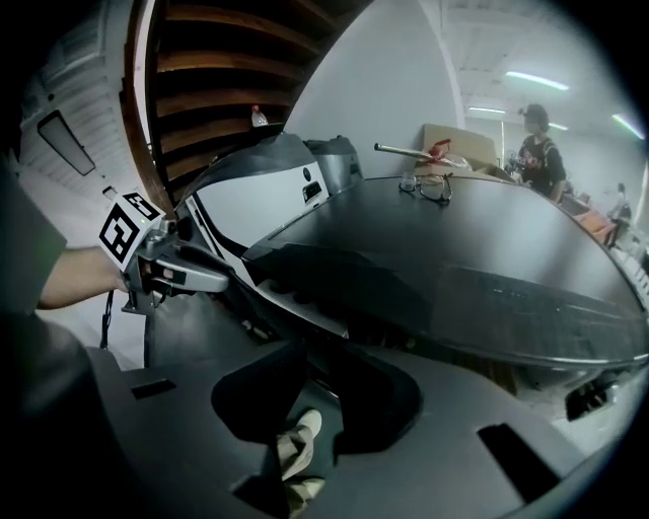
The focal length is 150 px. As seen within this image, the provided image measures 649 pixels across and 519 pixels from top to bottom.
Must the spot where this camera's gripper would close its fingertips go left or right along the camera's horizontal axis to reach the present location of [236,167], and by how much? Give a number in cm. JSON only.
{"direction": "left", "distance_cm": 23.6}

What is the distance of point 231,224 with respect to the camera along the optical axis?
0.450 metres

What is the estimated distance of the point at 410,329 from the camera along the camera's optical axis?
8.9 cm

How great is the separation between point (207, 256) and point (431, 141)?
1.464 metres

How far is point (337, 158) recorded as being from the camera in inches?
35.03

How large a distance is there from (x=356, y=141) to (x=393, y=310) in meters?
1.558

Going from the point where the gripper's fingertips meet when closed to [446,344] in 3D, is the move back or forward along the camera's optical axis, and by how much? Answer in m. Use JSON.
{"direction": "back", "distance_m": 0.033}

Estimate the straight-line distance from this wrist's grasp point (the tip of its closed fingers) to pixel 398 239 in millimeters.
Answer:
122

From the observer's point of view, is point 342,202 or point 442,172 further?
point 442,172

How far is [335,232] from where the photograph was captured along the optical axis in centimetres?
19.4

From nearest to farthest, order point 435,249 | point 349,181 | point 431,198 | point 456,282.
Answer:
point 456,282, point 435,249, point 431,198, point 349,181

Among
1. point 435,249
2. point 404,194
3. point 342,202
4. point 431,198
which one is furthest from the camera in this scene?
point 342,202

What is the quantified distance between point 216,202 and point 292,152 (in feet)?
1.002

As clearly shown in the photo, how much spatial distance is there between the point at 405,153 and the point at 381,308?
0.851m

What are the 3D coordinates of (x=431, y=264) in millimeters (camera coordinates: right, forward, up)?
(97, 119, -2)

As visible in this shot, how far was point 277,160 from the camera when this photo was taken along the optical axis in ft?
1.343

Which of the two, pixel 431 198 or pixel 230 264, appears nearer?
pixel 431 198

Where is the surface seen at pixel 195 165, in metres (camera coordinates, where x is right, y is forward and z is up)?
(-1.085, 0.955, 0.819)

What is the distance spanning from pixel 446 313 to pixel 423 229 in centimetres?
10.5

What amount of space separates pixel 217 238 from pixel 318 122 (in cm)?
144.0

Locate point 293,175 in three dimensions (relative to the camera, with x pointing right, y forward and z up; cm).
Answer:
(-9.6, 46.8, 28.6)

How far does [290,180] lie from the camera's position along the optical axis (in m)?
0.460

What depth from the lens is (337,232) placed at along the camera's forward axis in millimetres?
192

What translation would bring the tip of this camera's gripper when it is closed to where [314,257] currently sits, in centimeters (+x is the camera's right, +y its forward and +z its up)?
(-0.1, 5.2, 5.7)

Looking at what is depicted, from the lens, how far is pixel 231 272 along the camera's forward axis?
8.55 inches

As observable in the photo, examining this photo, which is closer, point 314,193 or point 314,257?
point 314,257

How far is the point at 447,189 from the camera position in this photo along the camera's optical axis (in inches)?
10.08
